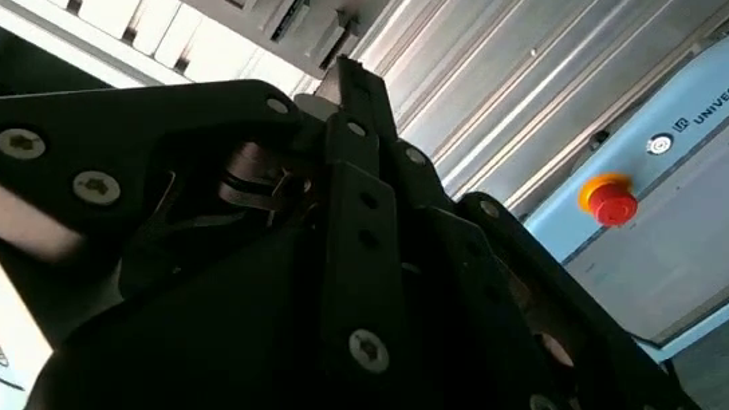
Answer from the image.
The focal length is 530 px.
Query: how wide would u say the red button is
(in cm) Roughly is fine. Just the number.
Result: 3
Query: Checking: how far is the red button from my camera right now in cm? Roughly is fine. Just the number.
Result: 36
